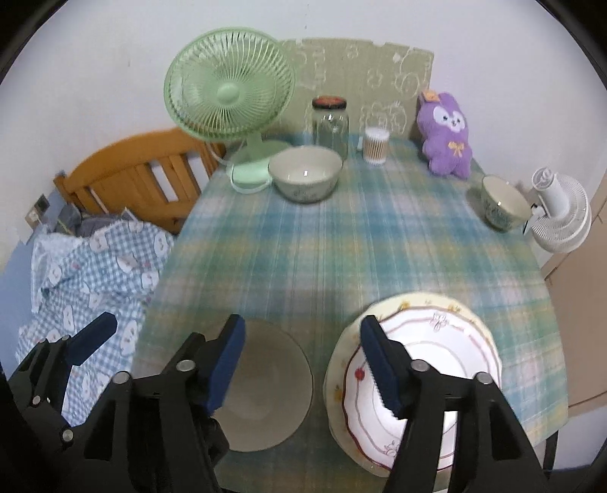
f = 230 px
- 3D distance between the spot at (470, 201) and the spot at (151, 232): 97.7 cm
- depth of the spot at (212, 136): 34.9 cm
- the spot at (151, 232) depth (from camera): 73.5 cm
